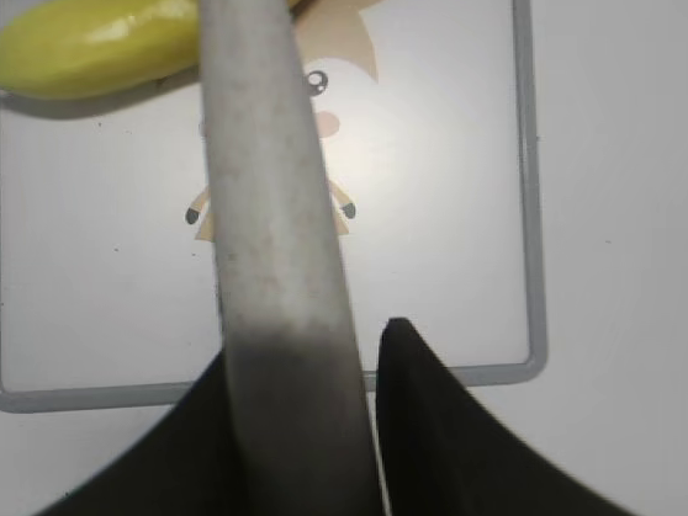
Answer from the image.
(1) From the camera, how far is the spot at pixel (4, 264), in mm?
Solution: 238 mm.
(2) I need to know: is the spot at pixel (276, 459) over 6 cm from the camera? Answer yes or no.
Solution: Yes.
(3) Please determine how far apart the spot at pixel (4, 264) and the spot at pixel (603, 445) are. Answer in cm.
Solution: 25.0 cm.
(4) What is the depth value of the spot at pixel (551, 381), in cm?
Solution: 24.9 cm.
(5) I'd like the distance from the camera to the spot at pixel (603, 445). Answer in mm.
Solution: 250 mm.
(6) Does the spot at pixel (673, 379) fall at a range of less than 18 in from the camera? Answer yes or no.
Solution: Yes.
